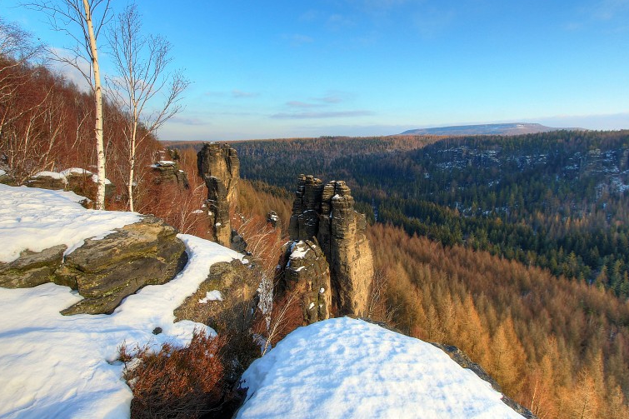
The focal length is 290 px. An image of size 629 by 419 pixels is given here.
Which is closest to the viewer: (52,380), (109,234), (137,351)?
(52,380)

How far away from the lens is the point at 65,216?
828 cm

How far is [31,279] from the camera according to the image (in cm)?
668

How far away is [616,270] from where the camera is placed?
209 feet

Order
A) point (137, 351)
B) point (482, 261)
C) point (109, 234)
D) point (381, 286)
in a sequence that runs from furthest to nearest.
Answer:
point (482, 261) → point (381, 286) → point (109, 234) → point (137, 351)

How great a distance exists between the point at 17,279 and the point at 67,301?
121cm

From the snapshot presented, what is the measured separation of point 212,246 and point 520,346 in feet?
106

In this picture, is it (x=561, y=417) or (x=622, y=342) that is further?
(x=622, y=342)

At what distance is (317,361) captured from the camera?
6.48 m

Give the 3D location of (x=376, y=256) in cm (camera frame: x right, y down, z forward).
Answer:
(1141, 883, 5547)

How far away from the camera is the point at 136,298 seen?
7.55 metres

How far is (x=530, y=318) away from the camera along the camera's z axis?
4183 cm

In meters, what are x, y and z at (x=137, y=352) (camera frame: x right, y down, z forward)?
(-3.55, 2.88, 5.75)

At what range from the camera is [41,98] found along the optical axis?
783 inches

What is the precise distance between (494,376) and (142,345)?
26.9 metres

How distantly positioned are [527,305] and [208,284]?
5509 centimetres

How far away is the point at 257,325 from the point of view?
33.2ft

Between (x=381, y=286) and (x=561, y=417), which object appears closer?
(x=561, y=417)

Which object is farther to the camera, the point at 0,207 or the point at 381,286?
the point at 381,286

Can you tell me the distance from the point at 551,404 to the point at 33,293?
30.5 m

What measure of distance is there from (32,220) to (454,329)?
31.7m

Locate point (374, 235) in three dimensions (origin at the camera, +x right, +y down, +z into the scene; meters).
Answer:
(14.84, 6.59, 74.13)

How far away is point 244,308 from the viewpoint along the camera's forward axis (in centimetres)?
937
